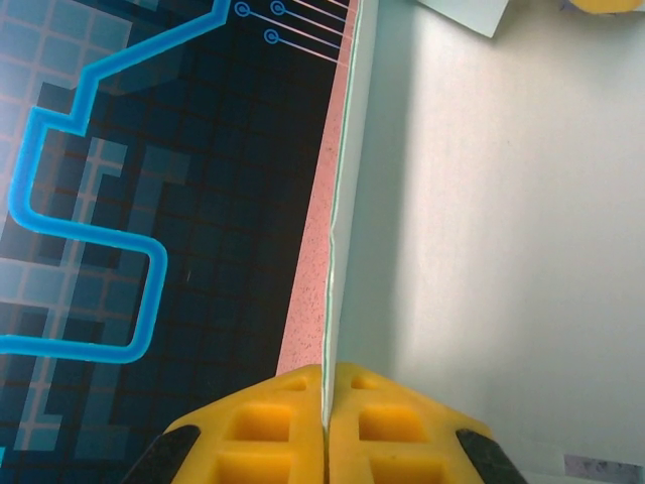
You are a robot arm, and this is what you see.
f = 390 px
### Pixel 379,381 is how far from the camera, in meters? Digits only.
0.080

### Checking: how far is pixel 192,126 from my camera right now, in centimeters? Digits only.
42.8

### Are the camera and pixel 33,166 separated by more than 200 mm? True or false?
True.

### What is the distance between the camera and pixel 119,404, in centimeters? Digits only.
39.7

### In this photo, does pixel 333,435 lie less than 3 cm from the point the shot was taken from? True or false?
False.

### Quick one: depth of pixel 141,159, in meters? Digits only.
0.410

